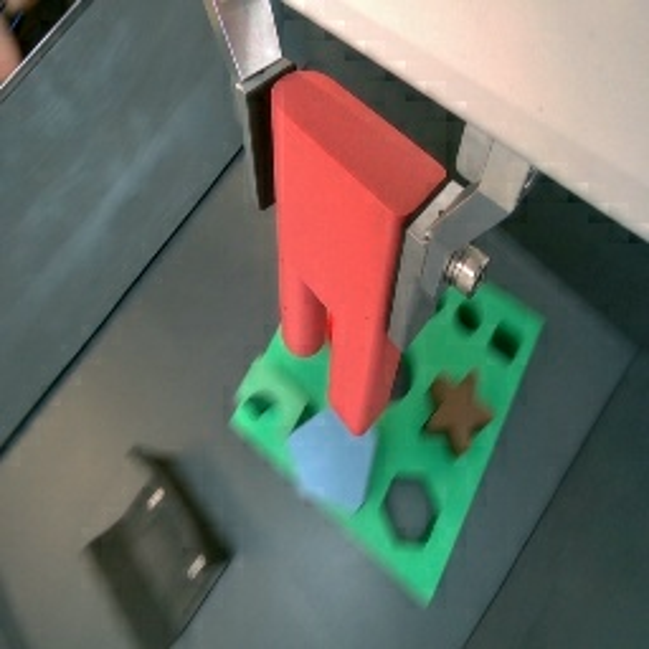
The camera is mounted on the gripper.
camera range to the point at (642, 427): 36.9 cm
the point at (505, 320) camera distance: 39.5 cm
the point at (447, 150) depth value: 46.5 cm
the point at (41, 87)-the point at (308, 252) closer to camera: the point at (308, 252)
the point at (226, 257) depth: 51.9 cm
the point at (267, 343) distance from lens: 48.1 cm
dist the point at (308, 252) to the point at (41, 87): 48.1 cm
